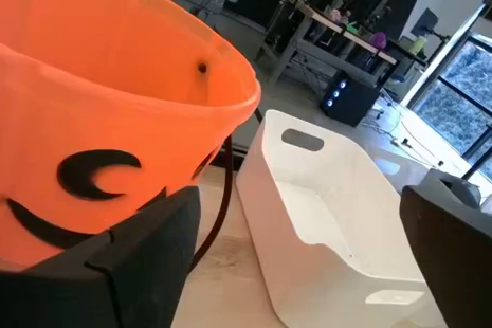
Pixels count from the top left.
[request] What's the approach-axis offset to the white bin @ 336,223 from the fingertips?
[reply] Approx. 24.5 centimetres.
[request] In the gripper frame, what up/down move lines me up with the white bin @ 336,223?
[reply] 17.1 centimetres down.
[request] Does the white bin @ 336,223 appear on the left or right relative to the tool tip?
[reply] Right.
